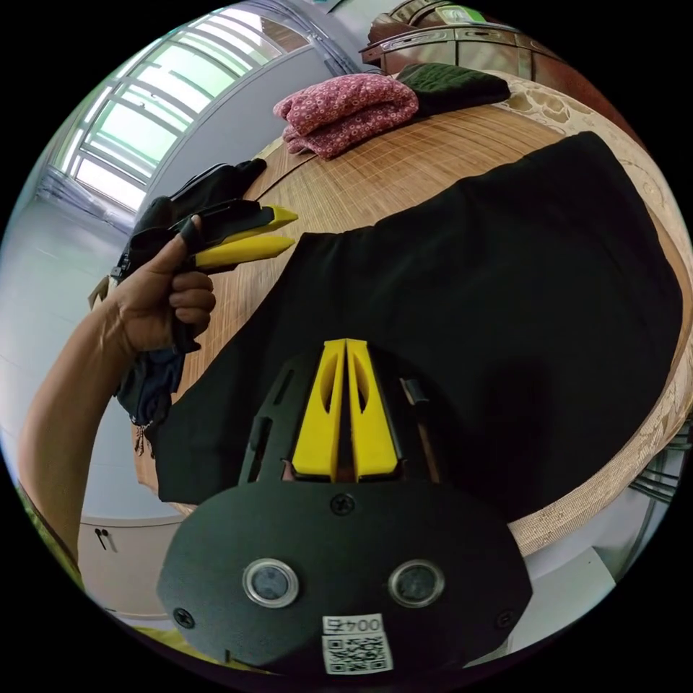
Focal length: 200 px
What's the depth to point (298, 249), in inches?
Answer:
About 10.2 inches.
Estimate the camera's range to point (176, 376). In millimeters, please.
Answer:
About 415 millimeters.
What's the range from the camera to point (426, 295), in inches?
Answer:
About 6.5 inches.
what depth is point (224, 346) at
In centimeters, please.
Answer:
About 30.3 centimeters.
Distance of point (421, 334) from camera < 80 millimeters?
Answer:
No.
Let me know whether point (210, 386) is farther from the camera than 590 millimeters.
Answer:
No.
